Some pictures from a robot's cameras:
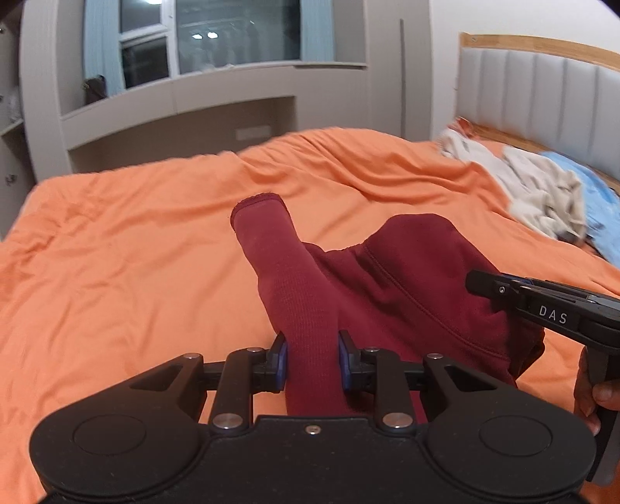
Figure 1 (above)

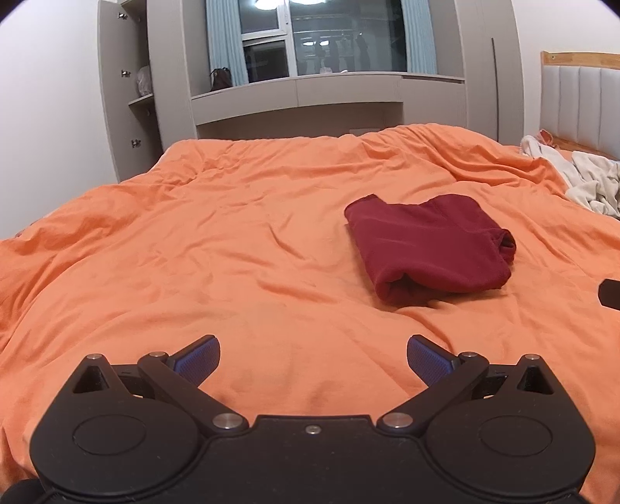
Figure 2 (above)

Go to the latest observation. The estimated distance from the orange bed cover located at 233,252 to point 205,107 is 1.628 m.
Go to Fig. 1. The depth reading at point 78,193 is 0.742 m.
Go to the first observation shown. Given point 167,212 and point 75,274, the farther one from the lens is point 167,212.
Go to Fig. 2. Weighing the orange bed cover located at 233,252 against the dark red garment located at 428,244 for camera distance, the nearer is the dark red garment.
